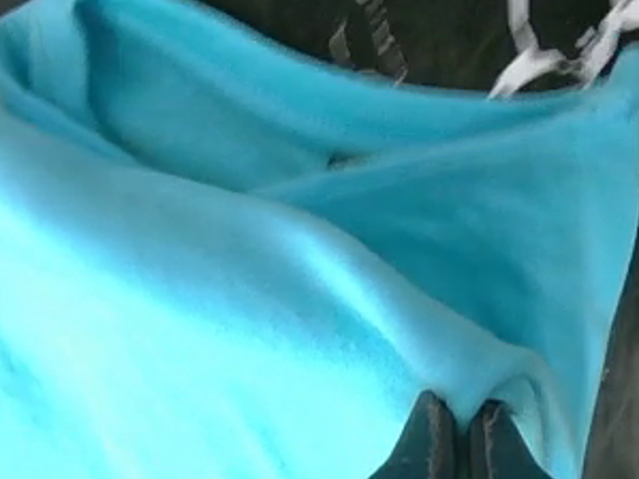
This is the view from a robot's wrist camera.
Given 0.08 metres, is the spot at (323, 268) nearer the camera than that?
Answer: No
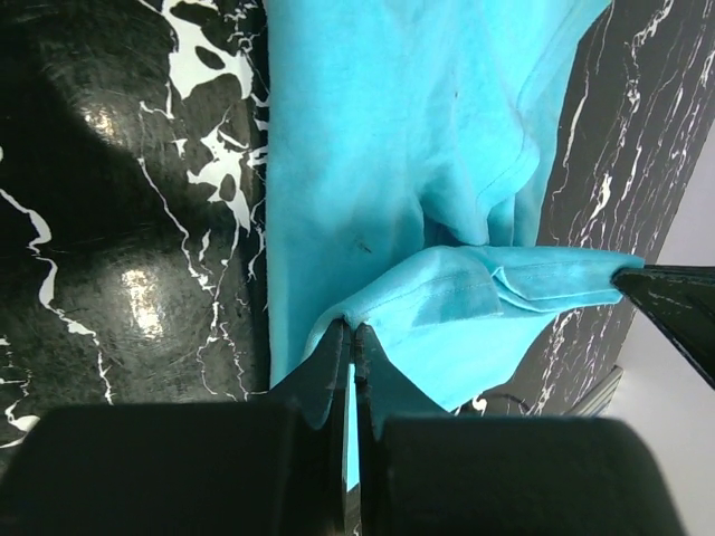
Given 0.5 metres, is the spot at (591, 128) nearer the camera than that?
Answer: Yes
